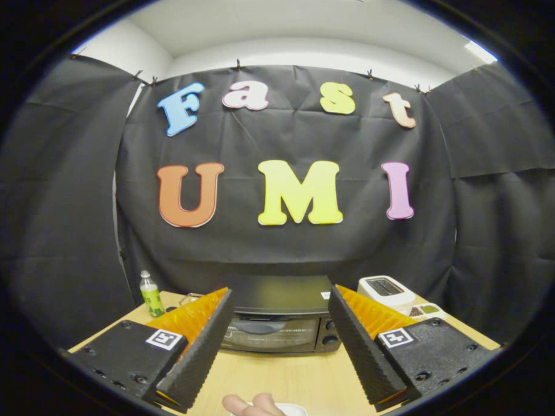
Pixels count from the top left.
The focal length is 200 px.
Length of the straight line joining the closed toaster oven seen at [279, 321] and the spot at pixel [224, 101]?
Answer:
about 41.5 inches
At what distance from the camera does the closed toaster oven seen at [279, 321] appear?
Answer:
about 12.9 inches
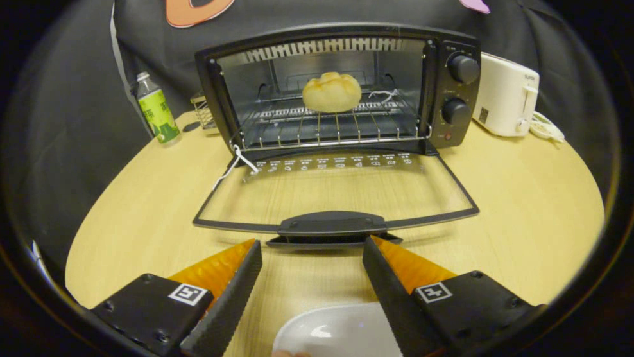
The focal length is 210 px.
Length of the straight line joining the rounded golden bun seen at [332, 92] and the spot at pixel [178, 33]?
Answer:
about 25.1 inches
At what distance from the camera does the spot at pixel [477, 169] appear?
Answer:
about 8.7 inches
